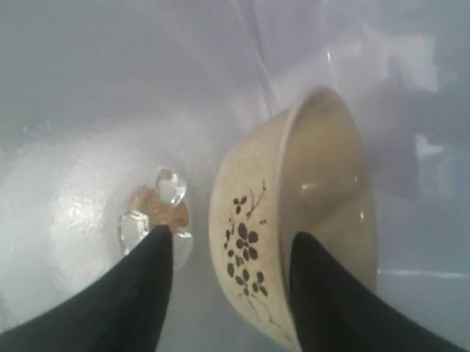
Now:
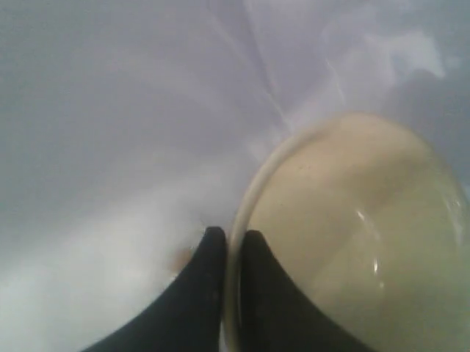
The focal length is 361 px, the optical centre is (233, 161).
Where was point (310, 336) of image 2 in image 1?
on the gripper
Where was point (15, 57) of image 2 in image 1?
out of view
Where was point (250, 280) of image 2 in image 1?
on the gripper
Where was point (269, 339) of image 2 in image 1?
on the gripper
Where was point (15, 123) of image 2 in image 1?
out of view
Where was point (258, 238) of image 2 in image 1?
on the gripper
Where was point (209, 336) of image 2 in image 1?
on the gripper
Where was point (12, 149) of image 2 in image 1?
out of view
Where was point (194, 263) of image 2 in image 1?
on the gripper
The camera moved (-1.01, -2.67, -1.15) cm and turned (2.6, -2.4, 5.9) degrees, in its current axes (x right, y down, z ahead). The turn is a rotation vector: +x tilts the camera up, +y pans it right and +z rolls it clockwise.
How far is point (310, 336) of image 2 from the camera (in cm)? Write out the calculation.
In image 1: it moves with the camera, so can't triangulate
Estimated depth ≈ 6.4 cm
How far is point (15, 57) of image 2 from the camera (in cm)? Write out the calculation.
In image 1: out of view, so can't triangulate
Estimated depth ≈ 18.5 cm
